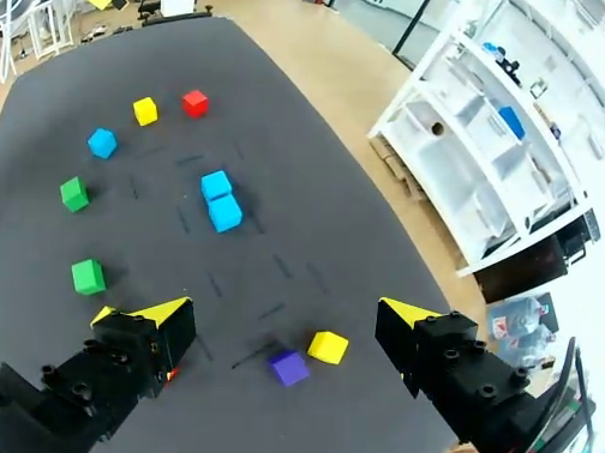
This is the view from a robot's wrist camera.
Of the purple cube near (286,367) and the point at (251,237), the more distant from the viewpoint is the point at (251,237).
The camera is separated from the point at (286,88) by 458 millimetres.
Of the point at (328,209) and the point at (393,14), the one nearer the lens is the point at (328,209).
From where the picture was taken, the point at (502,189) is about 1016 millimetres away.
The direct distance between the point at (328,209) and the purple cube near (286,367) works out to 224 millimetres.
